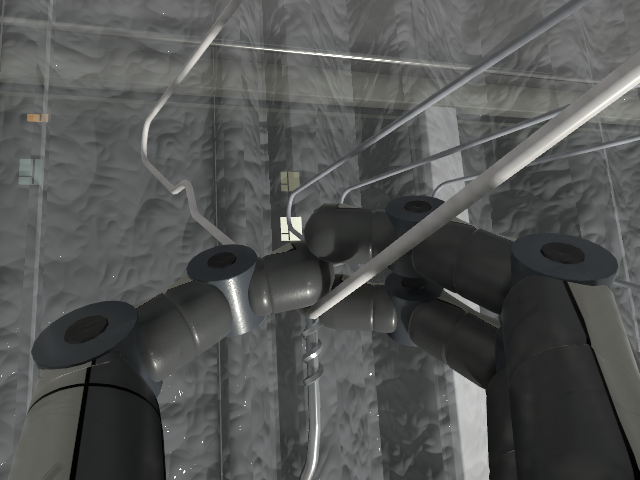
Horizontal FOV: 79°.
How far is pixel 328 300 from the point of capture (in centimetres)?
10.3

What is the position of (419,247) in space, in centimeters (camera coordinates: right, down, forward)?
(2.3, 0.2, 9.1)

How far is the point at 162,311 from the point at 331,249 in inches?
1.66

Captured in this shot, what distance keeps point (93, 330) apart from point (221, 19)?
14.4 cm

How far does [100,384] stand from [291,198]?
251mm

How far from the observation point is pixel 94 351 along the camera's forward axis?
0.075 m

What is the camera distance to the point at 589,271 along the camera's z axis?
0.223ft

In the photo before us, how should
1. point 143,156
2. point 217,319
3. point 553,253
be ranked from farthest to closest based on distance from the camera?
point 143,156
point 217,319
point 553,253

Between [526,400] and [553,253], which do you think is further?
[553,253]

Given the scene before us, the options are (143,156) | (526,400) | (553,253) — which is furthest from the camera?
(143,156)

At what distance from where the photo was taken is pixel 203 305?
0.301 feet

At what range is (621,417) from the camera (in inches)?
1.74

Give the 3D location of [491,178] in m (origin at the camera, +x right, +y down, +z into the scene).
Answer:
(0.030, -0.011, 0.068)

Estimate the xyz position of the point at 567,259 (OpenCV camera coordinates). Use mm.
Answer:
(45, 4, 71)

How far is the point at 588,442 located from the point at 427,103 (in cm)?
15.6

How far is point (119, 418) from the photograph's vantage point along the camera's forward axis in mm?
63

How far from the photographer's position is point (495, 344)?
8.7 cm

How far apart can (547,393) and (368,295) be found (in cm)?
6.1

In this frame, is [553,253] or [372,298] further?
[372,298]

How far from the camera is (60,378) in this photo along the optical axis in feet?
0.224

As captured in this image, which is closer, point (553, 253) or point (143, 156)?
point (553, 253)

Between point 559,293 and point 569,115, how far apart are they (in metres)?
0.028

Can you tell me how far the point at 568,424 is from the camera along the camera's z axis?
4.5 centimetres
